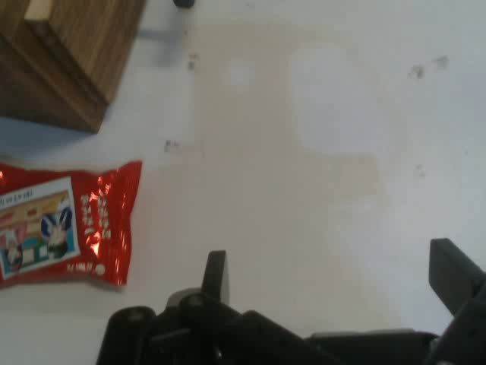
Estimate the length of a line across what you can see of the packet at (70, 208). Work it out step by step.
Physical size: about 7.4 cm
Endpoints: (70, 171), (71, 276)
Apparent size = sqrt((71 - 70)^2 + (276 - 171)^2) = 105 px
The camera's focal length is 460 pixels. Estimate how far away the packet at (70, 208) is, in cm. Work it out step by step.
Distance = focal length * physical size / apparent size = 460 * 7.4 / 105 = 32.4 cm
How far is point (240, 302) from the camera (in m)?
0.313
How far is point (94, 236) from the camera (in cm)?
31.3
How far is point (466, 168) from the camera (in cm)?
33.3
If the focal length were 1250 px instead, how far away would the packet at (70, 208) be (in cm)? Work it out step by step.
Distance = focal length * physical size / apparent size = 1250 * 7.4 / 105 = 88.1 cm
